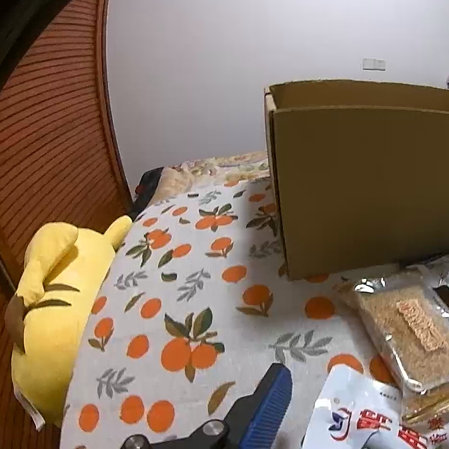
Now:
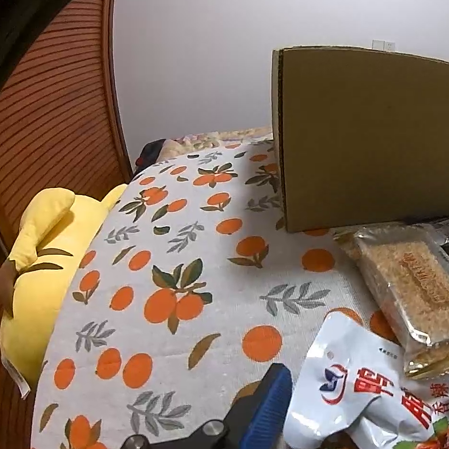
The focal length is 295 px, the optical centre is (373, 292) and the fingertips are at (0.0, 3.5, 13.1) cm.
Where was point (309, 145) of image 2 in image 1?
[305, 200]
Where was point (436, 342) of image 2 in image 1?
[428, 389]
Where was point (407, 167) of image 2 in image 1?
[400, 213]
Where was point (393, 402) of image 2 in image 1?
[391, 435]
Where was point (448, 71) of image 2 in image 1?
[436, 117]
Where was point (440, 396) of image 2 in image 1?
[436, 428]
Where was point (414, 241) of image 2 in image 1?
[409, 288]
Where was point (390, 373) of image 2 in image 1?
[389, 412]
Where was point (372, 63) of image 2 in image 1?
[361, 117]
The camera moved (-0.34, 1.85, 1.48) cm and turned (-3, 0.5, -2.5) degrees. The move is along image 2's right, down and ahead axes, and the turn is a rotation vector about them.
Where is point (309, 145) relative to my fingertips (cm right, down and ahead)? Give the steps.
In image 1: (305, 200)
Lens distortion: too large to triangulate
Estimated depth ~ 15.1 cm
Right of the camera ~ -3.7 cm
Down from the camera ~ -8.5 cm
Offset = (right, down, depth) - fingertips = (-3.7, -8.5, 15.1) - (0.0, 3.5, 13.1) = (-3.7, -12.0, 2.0) cm
Is that point where the fingertips would close? no
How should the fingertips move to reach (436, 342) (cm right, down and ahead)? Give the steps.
In image 1: (428, 389)
Lens distortion: too large to triangulate
Estimated depth ~ 12.6 cm
Right of the camera = (x - centre x) * depth / focal length = (436 - 373) * 12.6 / 295 = 2.7 cm
Down from the camera = (y - centre y) * depth / focal length = (342 - 292) * 12.6 / 295 = 2.1 cm
Offset = (right, down, depth) - fingertips = (2.7, 2.1, 12.6) - (0.0, 3.5, 13.1) = (2.7, -1.4, -0.5) cm
Is that point where the fingertips would close? maybe
